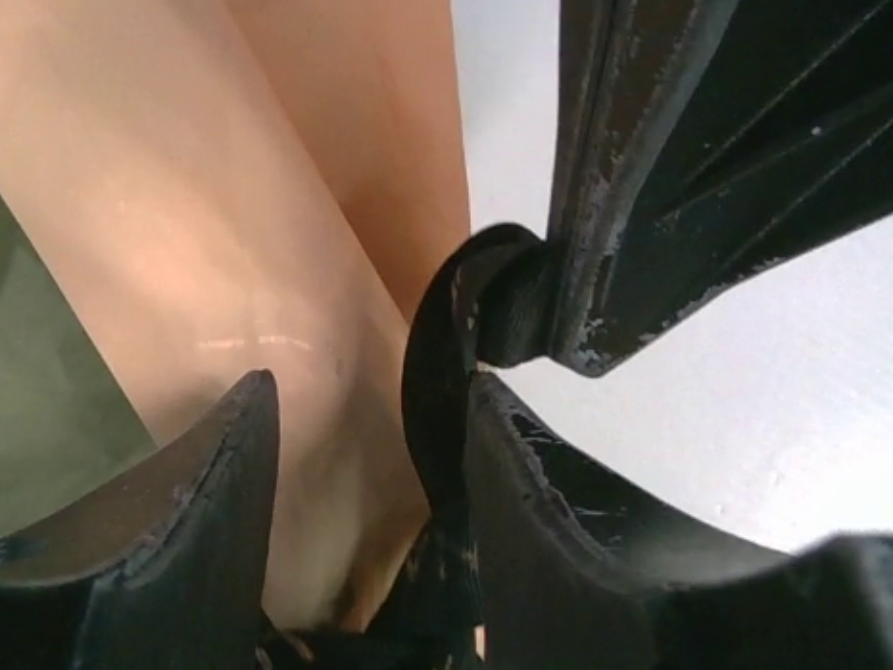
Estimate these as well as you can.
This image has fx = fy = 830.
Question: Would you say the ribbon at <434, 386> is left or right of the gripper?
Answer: Confirmed: right.

